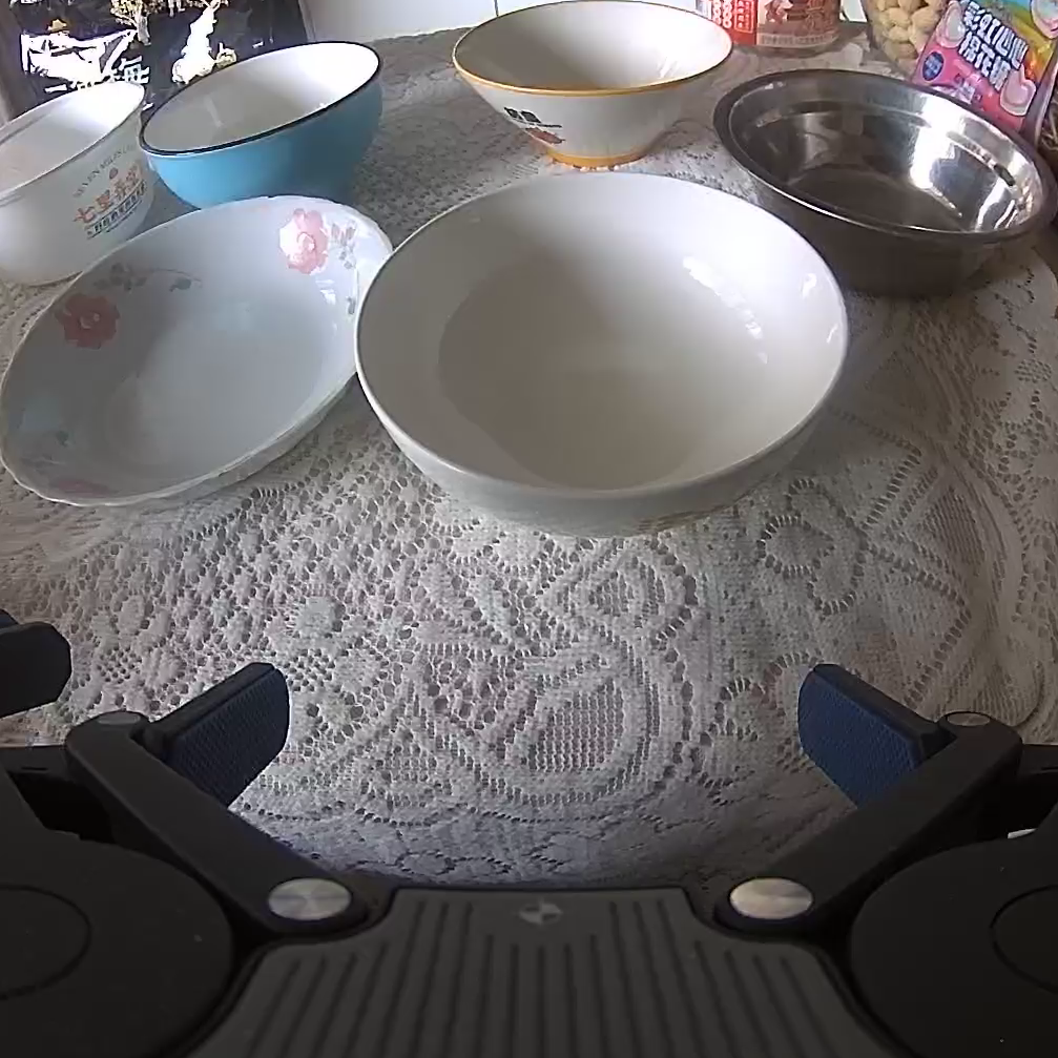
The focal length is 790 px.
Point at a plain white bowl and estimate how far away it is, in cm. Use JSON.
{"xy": [601, 344], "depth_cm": 31.4}
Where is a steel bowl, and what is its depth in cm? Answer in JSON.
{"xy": [888, 175], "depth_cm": 37.9}
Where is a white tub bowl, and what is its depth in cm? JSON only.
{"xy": [42, 181], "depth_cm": 34.0}
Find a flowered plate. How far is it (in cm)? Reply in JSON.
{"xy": [184, 349], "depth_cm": 34.3}
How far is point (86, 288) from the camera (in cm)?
33.3
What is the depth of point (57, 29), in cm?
44.1
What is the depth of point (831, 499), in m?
0.270
